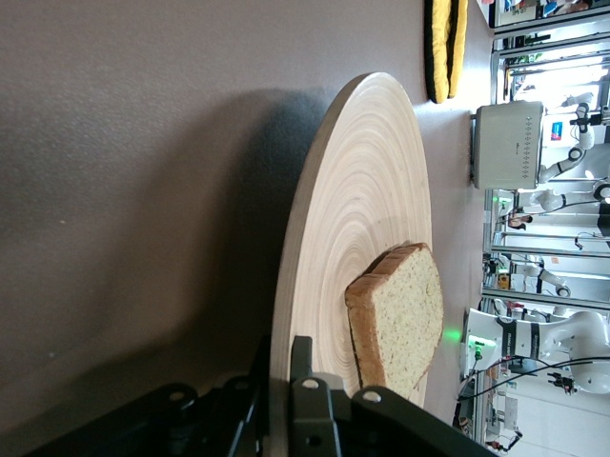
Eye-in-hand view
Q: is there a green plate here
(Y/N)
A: N.
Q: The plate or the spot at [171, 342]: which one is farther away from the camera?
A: The plate.
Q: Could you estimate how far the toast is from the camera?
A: Approximately 29.2cm.
